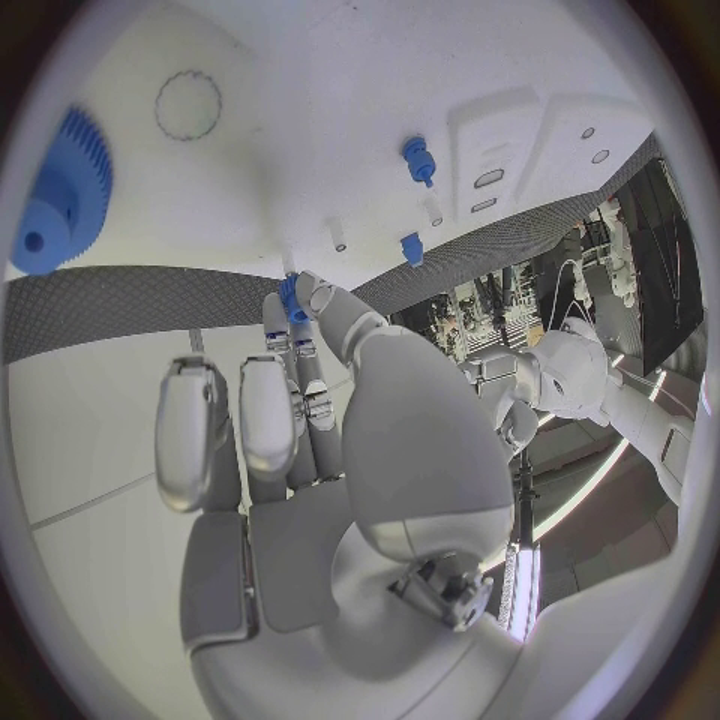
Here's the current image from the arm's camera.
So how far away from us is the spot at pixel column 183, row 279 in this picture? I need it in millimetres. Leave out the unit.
129
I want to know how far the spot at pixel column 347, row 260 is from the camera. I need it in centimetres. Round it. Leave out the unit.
21
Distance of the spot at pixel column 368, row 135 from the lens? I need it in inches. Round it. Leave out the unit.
3
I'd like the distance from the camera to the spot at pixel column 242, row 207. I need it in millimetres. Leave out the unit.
91
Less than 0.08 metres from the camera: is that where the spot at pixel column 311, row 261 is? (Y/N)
N
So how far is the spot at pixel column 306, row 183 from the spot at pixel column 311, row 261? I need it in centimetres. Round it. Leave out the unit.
9
